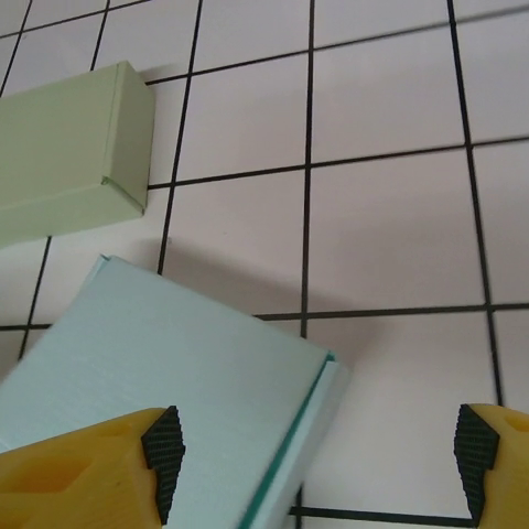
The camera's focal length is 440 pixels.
The box @ (165, 375) is positioned to the gripper's left.
Looking down the gripper's axis, the fingertips are behind the box @ (165, 375) by 9.6 cm.
